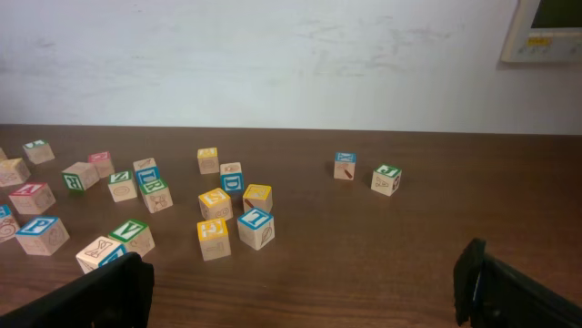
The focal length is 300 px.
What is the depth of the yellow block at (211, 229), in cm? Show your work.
Physical span ≈ 3.0 cm
Opposite edges: (198, 232), (226, 226)
Apparent span = √((226 - 198)² + (232 - 226)²) = 29 px
Depth = focal length · physical span / apparent span = 300 · 3.0 / 29 = 31.0 cm
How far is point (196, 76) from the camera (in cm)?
59.1
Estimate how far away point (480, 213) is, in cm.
38.1
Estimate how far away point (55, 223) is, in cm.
33.2
